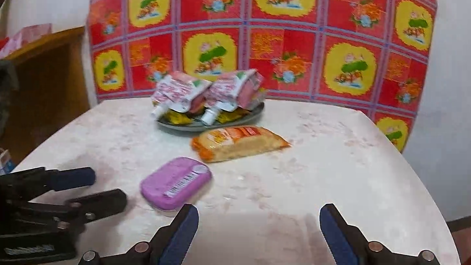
(1) Quick check: how far is the orange rice-cracker packet at column 224, row 144 from the plate at column 197, row 126? (Unit: mm)
Solution: approximately 63mm
(2) Which is farther from the spot the photo was taken from, the orange rice-cracker packet at column 224, row 144 or the purple tin at column 172, row 186?
Solution: the orange rice-cracker packet
(3) Estimate the actual length of the orange rice-cracker packet at column 224, row 144. (Unit: mm)
Solution: approximately 94mm
